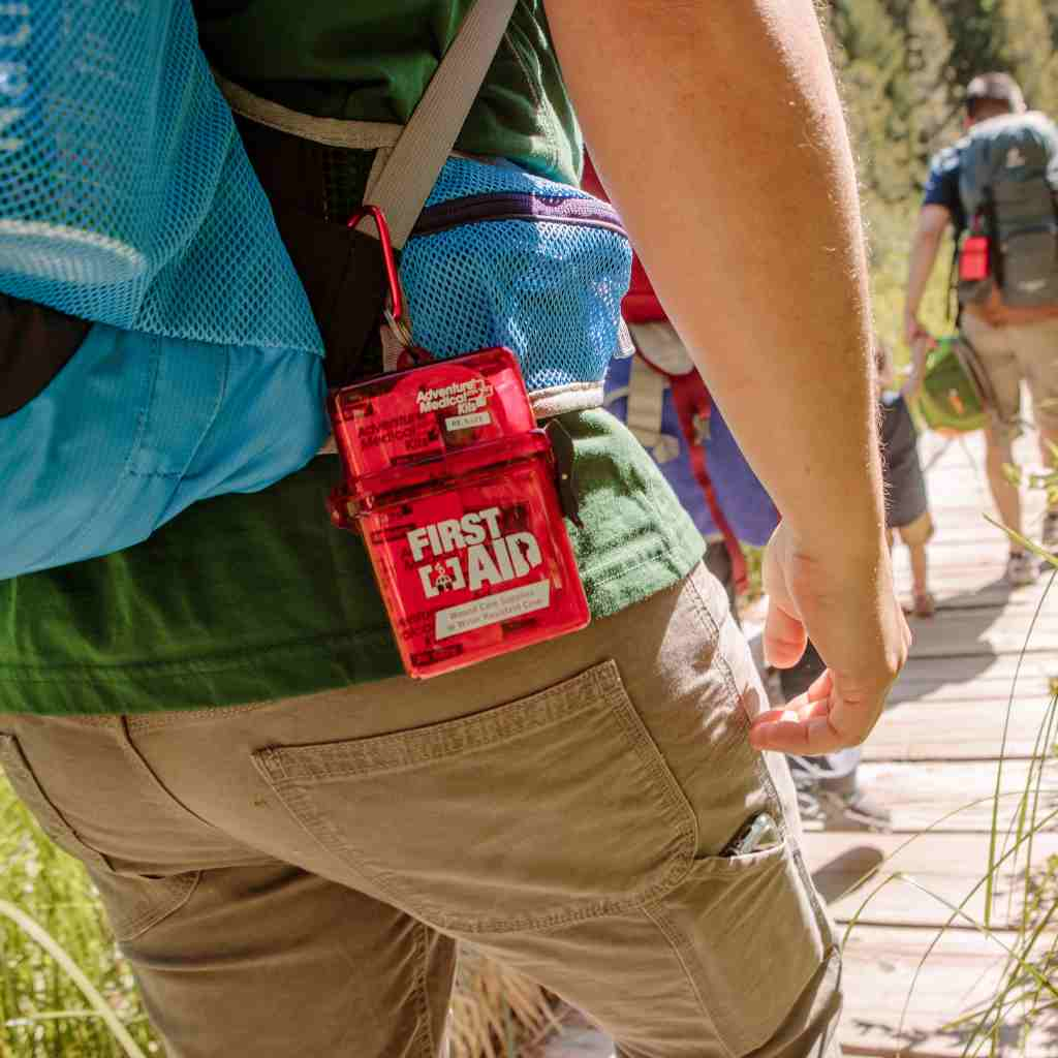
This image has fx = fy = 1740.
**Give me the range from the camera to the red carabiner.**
843mm

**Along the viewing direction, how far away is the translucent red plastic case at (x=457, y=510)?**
851mm

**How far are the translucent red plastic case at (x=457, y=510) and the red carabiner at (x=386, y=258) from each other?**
127mm

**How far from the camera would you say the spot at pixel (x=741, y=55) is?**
797mm

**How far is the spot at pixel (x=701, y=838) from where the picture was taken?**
886mm

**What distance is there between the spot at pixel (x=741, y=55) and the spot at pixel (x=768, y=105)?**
26mm

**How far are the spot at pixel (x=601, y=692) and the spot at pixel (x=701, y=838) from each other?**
94mm

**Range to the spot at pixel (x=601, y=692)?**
865mm

